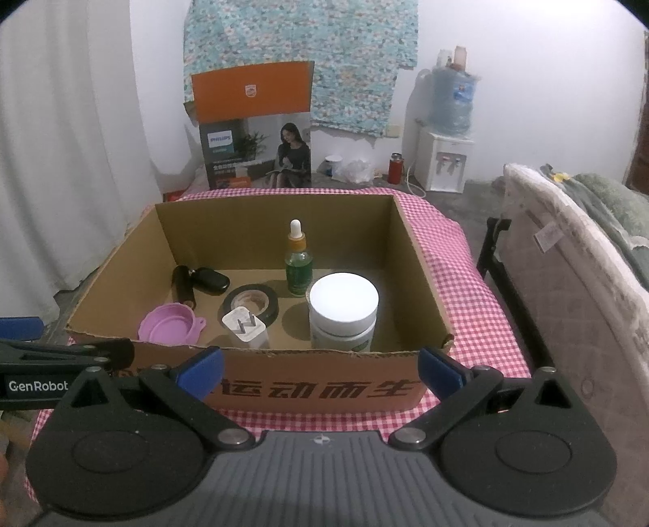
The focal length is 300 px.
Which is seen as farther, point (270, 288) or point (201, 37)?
point (201, 37)

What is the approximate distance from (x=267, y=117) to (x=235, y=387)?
101.8cm

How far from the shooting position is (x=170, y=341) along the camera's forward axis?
29.9 cm

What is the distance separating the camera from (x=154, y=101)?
108.0cm

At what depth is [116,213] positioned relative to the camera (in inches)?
46.53

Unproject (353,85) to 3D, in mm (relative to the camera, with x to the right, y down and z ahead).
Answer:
(164, -1041, 1415)

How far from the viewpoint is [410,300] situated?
26.7 cm

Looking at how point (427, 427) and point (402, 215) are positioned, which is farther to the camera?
point (402, 215)

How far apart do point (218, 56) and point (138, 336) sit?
1.643m

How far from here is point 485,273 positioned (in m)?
0.779

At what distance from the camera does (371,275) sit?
15.09 inches

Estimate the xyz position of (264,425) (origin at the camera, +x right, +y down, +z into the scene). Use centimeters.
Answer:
(-5.1, 12.9, 23.6)

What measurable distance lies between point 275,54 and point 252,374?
1671 millimetres

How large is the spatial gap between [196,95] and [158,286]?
0.868 meters

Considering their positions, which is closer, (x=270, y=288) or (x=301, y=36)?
(x=270, y=288)

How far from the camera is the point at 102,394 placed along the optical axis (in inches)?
2.43

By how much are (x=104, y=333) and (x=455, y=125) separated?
5.508 ft

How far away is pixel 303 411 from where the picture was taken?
0.786 ft

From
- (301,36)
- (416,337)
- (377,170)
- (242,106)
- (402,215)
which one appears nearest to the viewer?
(416,337)

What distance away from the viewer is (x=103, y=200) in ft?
3.490

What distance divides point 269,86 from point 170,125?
0.719 m

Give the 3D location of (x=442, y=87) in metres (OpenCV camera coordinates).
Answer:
(0.622, -0.981, 1.264)

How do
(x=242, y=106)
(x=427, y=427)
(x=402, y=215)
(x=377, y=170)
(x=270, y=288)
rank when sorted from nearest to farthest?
1. (x=427, y=427)
2. (x=402, y=215)
3. (x=270, y=288)
4. (x=242, y=106)
5. (x=377, y=170)
